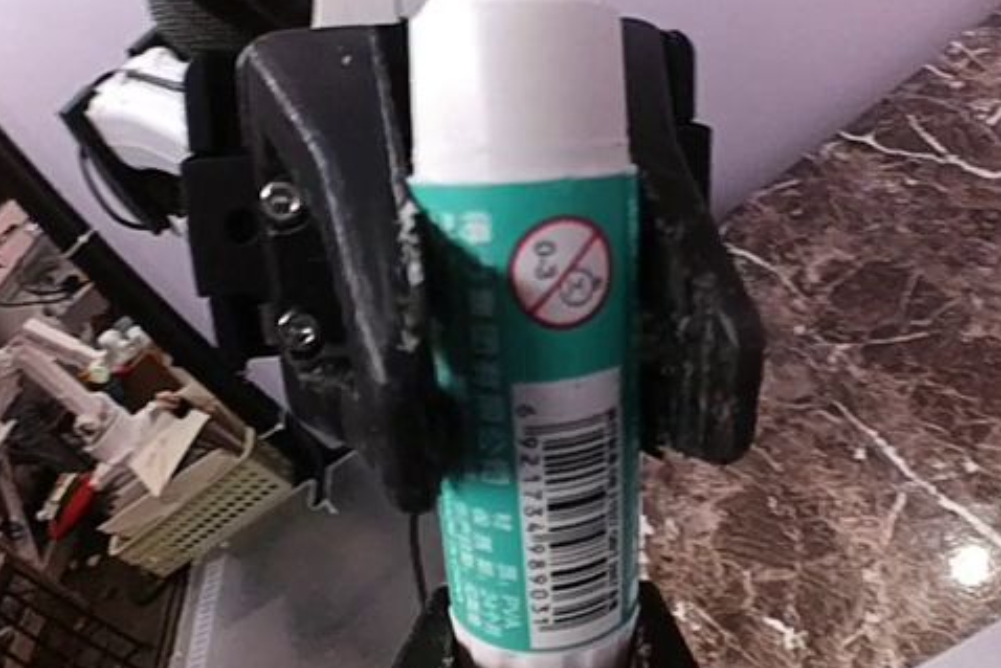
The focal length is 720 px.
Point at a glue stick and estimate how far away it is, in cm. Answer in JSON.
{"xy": [524, 185], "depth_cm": 6.4}
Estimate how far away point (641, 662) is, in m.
0.072
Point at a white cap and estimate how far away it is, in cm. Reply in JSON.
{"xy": [514, 53], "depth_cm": 6.3}
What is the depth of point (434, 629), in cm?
7.8
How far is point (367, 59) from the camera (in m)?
0.099
